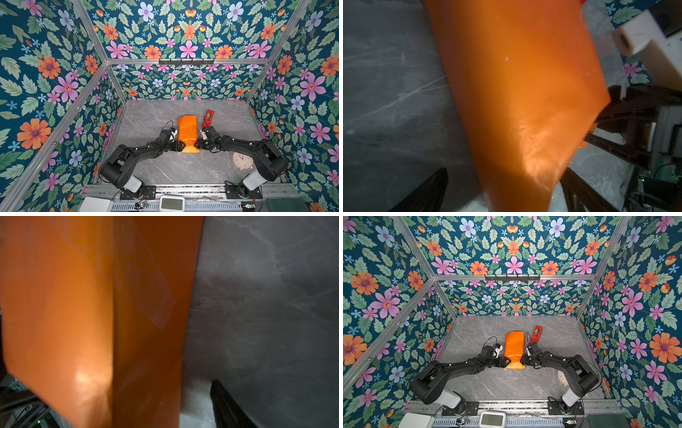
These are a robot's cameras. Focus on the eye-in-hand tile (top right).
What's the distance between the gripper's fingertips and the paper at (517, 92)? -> roughly 6.9 cm
